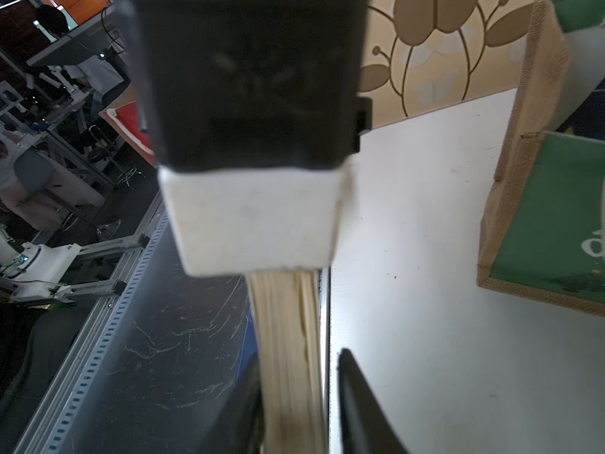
<question>Is it the surface at (68, 267) or the surface at (442, 330) that's farther from the camera?
A) the surface at (68, 267)
B) the surface at (442, 330)</question>
<answer>A) the surface at (68, 267)</answer>
<question>Tell me which of the surface at (291, 428) and the surface at (487, 296) is more distant from the lens.
A) the surface at (291, 428)
B) the surface at (487, 296)</question>
<answer>B) the surface at (487, 296)</answer>
<question>At what distance from the camera does the surface at (569, 400) appear?
A) 0.260 meters
B) 0.396 meters</question>
<answer>A) 0.260 meters</answer>
<question>Find the depth of the surface at (468, 308).
A) 0.080 meters
B) 0.163 meters
C) 0.039 meters
D) 0.334 meters</question>
<answer>D) 0.334 meters</answer>
<question>depth of the surface at (2, 365)
A) 1.362 meters
B) 0.643 meters
C) 1.983 meters
D) 0.936 meters</question>
<answer>B) 0.643 meters</answer>
<question>How far is the surface at (442, 330) to the surface at (68, 267)?
A) 1.744 meters
B) 0.968 meters</question>
<answer>B) 0.968 meters</answer>
